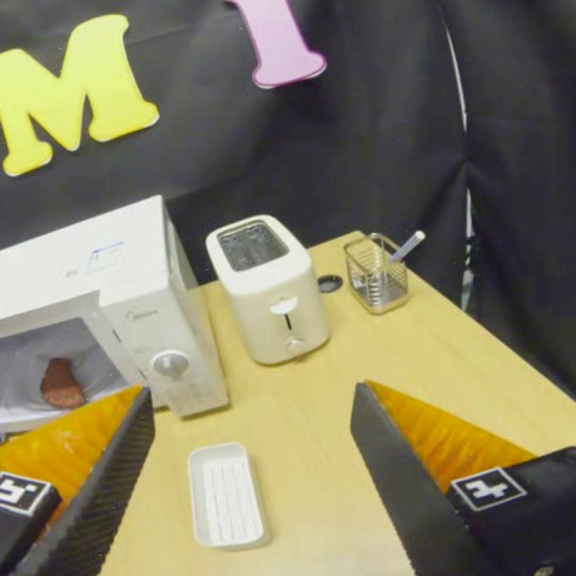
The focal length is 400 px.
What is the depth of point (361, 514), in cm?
30.3
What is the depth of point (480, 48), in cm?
72.7
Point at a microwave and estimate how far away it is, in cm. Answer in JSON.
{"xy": [94, 278], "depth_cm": 43.6}
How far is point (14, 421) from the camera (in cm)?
48.3
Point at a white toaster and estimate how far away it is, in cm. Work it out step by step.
Pixel: (266, 287)
Endpoints: (231, 303), (313, 272)
Apparent size = sqrt((313 - 231)^2 + (303 - 272)^2) = 88 px
Actual size: about 11.6 cm
Depth = focal length * actual size / apparent size = 400 * 11.6 / 88 = 52.7 cm
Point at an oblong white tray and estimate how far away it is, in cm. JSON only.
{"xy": [227, 493], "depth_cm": 36.0}
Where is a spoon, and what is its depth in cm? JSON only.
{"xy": [411, 246], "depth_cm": 52.7}
